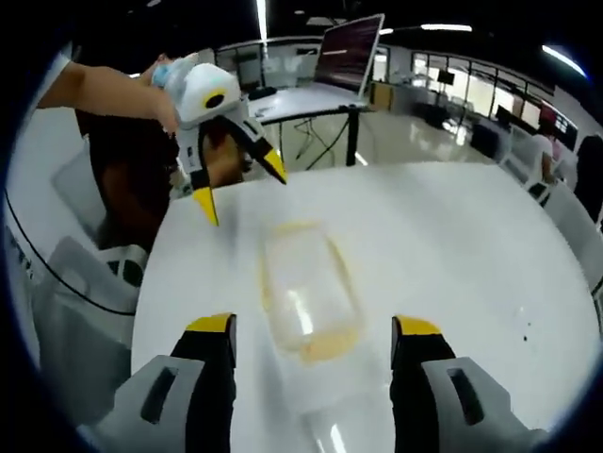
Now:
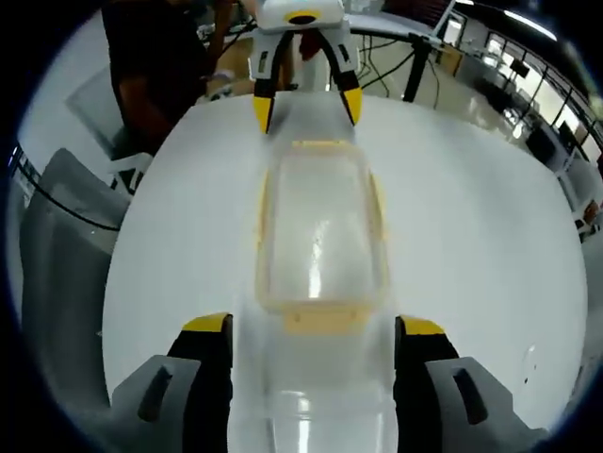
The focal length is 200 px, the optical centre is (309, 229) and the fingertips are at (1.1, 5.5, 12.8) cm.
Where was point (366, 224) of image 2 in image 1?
[339, 275]
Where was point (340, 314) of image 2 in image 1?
[339, 334]
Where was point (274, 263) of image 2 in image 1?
[282, 317]
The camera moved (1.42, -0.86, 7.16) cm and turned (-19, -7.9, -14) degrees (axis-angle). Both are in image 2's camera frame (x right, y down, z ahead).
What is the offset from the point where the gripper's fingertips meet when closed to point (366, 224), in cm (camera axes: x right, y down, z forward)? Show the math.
In image 1: (339, 275)
Lens distortion: small
Without the rotation = (339, 275) rotated by (19, 7.9, 14) degrees = (363, 218)
Disparity in y = 218 - 224 = -6 px, too small to triangulate
Depth by eye ≈ 18.2 cm
Right of the camera = (x - centre x) · depth / focal length = (366 - 309) · 18.2 / 200 = 5.2 cm
Down from the camera = (y - centre y) · depth / focal length = (224 - 229) · 18.2 / 200 = -0.5 cm
From the fingertips = (right, down, depth) - fingertips = (5.2, -0.5, 18.2) - (1.1, 5.5, 12.8) = (4.1, -6.0, 5.4) cm
Between the fingers? no
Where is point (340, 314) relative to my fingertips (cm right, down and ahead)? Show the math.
In image 1: (339, 334)
Lens distortion: too large to triangulate
Depth by eye ≈ 14.8 cm
Right of the camera ≈ 2.5 cm
Down from the camera ≈ 6.7 cm
From the fingertips = (right, down, depth) - fingertips = (2.5, 6.7, 14.8) - (1.1, 5.5, 12.8) = (1.4, 1.2, 2.0) cm
Between the fingers? no
